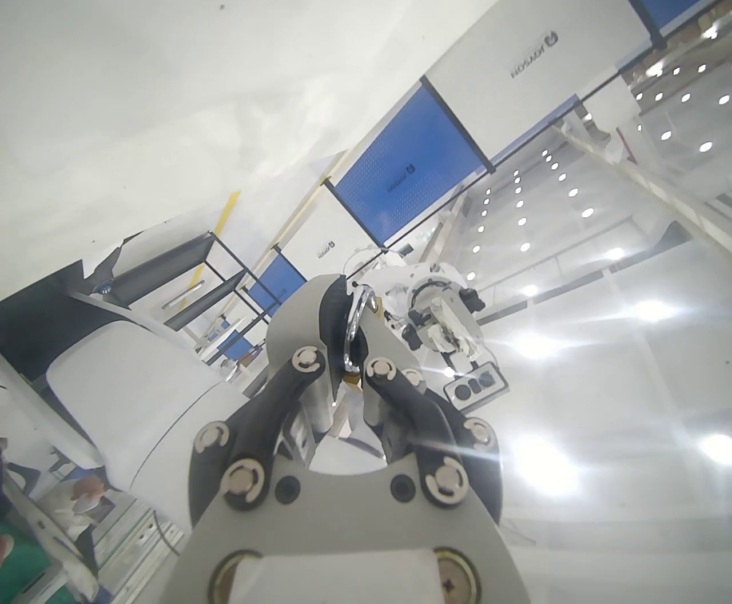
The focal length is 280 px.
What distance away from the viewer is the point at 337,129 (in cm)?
41.6

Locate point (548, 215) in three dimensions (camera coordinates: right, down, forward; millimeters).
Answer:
(4321, -1921, 5948)

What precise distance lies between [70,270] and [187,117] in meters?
0.772

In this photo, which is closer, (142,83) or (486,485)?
(486,485)

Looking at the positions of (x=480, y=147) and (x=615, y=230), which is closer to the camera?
(x=480, y=147)

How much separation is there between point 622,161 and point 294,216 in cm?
641.9

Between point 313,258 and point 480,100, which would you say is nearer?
point 480,100

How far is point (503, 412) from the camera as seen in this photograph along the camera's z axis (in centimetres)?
469.2

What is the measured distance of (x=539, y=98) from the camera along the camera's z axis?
7.269ft

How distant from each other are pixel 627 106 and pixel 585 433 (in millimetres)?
5203

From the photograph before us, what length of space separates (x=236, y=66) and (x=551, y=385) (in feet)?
18.055

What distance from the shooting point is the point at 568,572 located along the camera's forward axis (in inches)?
126.95

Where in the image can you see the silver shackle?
(357, 312)

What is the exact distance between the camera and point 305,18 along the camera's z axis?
0.536 feet

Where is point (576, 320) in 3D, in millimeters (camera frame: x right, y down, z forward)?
(3727, 306, 4461)

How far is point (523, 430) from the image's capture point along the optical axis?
4406 millimetres

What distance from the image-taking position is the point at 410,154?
294.0cm

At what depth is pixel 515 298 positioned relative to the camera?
5.600 m
